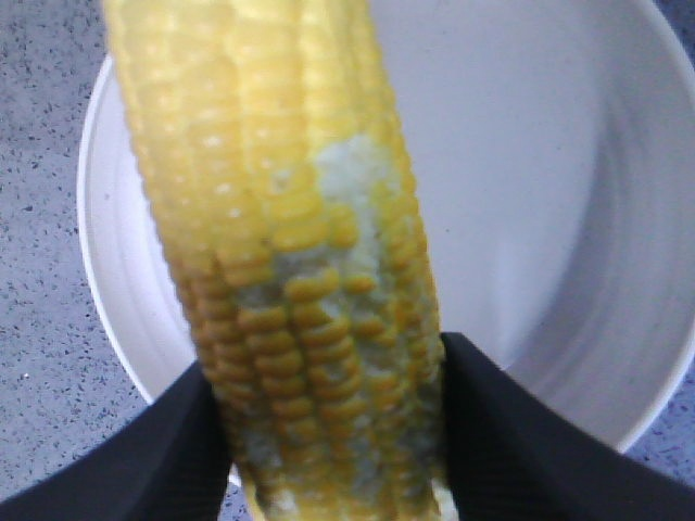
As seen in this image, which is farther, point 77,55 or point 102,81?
point 77,55

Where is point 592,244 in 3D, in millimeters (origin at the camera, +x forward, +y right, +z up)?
(154, 74, -1)

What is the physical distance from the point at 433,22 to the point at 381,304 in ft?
0.357

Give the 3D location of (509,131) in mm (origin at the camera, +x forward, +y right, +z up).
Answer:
(160, 52, 32)

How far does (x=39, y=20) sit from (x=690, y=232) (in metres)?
0.240

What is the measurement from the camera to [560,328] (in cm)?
16.1

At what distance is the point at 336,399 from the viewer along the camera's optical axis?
88mm

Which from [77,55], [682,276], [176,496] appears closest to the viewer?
[176,496]

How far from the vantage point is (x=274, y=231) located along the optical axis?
3.04 inches

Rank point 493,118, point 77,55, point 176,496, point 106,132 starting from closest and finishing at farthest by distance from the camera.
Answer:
point 176,496 < point 493,118 < point 106,132 < point 77,55

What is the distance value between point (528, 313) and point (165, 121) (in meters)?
0.130

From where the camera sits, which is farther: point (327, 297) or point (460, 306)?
point (460, 306)

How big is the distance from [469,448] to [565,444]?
22 millimetres

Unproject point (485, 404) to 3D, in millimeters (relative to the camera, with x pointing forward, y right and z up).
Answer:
(86, 24, -26)

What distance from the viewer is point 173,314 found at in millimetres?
204

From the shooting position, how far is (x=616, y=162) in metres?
0.145

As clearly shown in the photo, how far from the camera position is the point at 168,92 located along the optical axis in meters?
0.073

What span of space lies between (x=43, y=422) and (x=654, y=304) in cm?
25.4

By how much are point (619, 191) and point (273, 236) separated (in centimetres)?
11.1

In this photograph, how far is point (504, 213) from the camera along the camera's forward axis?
16.5 centimetres

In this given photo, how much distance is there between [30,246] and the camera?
23.8cm

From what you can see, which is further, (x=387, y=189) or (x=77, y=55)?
(x=77, y=55)

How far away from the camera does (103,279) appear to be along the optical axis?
19.8 centimetres
